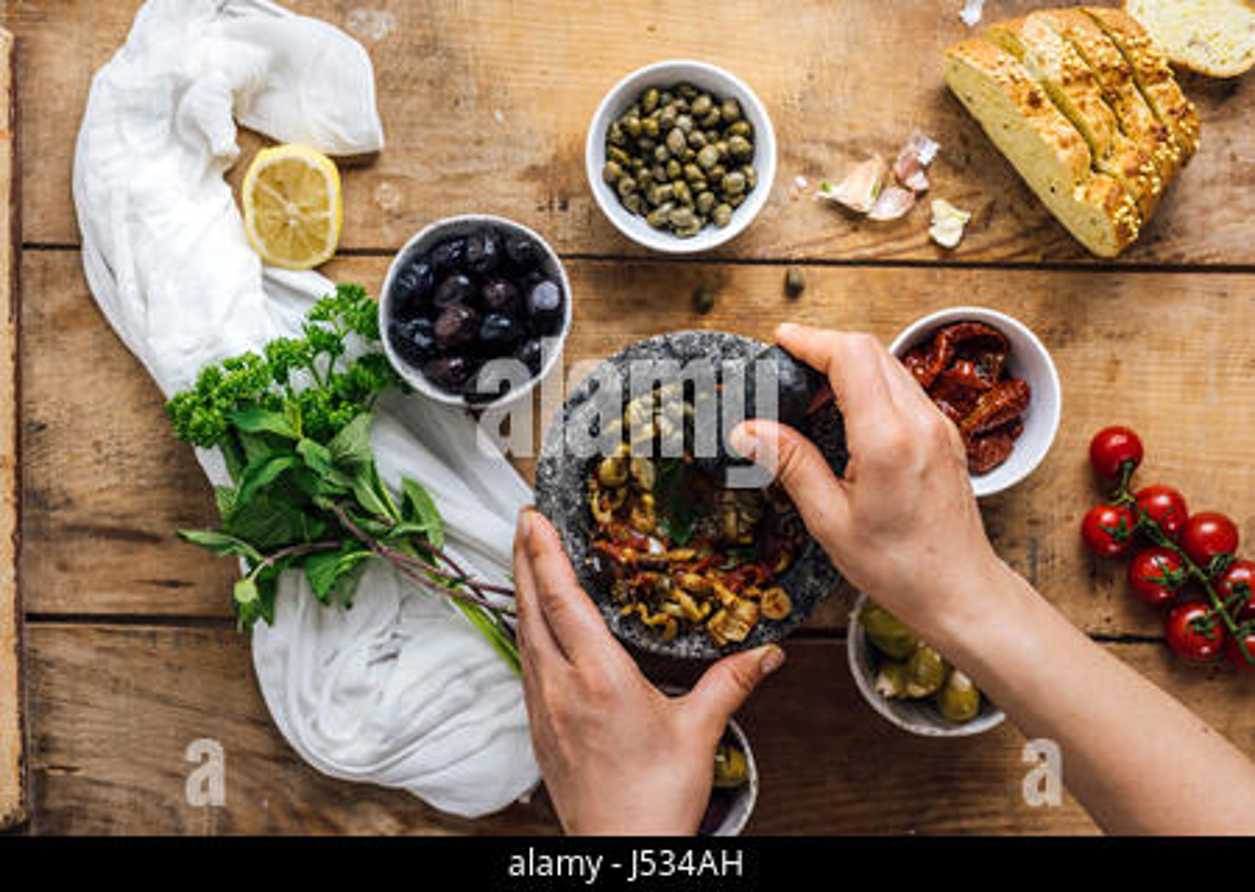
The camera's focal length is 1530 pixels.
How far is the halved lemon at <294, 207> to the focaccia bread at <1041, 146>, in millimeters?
approx. 403 mm

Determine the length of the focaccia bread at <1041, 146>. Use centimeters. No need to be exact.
approx. 14 cm

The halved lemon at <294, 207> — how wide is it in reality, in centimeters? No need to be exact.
approx. 5 cm

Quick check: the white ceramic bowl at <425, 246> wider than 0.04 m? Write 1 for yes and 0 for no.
1

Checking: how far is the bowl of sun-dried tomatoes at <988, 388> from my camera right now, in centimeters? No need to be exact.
approx. 80 cm

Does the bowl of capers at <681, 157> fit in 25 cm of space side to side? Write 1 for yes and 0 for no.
1

